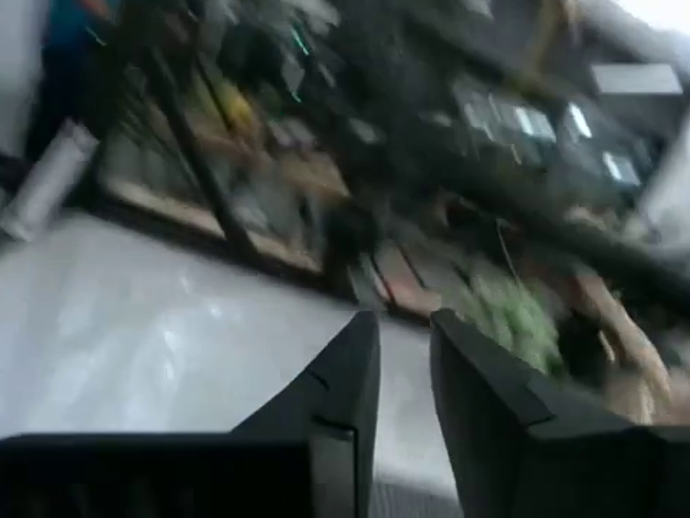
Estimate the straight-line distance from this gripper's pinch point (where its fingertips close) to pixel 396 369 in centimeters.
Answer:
46.7

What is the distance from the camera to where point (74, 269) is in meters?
0.479

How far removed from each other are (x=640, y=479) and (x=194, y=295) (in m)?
0.526

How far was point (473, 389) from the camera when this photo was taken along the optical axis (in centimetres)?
7.6

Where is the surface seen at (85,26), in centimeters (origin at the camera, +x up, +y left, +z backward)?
(26.2, 29.2, -54.2)

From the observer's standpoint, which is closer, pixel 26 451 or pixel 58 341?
pixel 26 451

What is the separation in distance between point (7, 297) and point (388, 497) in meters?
0.350

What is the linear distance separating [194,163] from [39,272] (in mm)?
237

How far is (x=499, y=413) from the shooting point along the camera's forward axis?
0.065 meters

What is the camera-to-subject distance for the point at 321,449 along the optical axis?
0.138 ft

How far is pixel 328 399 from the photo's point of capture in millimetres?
67

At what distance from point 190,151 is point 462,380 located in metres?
0.597

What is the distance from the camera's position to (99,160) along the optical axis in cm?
61.9

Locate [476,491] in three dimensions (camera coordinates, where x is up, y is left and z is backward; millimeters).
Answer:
(-38, -22, -76)

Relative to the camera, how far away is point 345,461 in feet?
0.181

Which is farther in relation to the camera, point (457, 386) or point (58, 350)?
point (58, 350)

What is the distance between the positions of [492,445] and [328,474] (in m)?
0.034

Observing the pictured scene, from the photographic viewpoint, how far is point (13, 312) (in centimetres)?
38.8

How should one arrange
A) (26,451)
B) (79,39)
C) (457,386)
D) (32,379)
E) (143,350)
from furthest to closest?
(79,39), (143,350), (32,379), (457,386), (26,451)

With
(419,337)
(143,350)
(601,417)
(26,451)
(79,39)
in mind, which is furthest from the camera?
(419,337)

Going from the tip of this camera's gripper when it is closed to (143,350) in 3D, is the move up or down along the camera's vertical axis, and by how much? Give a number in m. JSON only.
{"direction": "down", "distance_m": 0.059}

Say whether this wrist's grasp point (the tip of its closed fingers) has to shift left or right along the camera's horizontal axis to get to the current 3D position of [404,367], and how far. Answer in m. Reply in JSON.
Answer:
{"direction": "right", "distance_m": 0.057}

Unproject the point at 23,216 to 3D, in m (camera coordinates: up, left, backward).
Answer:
(0.047, 0.352, -0.531)

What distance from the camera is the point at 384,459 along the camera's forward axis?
40.1cm

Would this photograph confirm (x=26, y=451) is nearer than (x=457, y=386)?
Yes

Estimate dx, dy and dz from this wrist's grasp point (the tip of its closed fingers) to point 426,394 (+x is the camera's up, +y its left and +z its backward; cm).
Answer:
(-13.6, -7.6, -42.2)

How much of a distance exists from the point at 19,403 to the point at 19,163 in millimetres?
415
